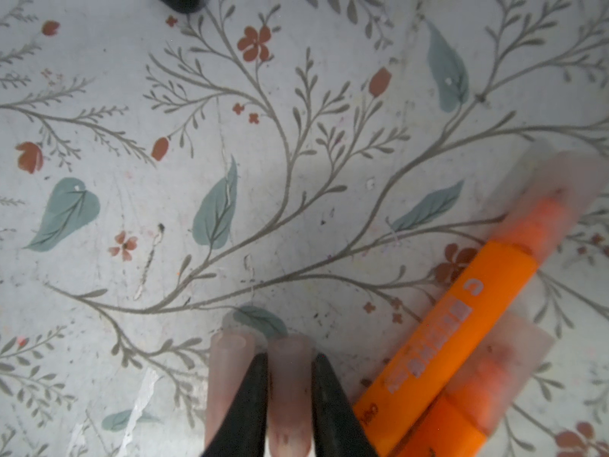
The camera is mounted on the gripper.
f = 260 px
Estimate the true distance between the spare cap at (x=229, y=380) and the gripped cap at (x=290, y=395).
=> 0.022 m
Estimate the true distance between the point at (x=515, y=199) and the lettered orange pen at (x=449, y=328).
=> 0.050 m
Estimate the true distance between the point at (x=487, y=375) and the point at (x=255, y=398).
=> 0.076 m
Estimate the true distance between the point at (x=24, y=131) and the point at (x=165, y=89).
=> 0.059 m
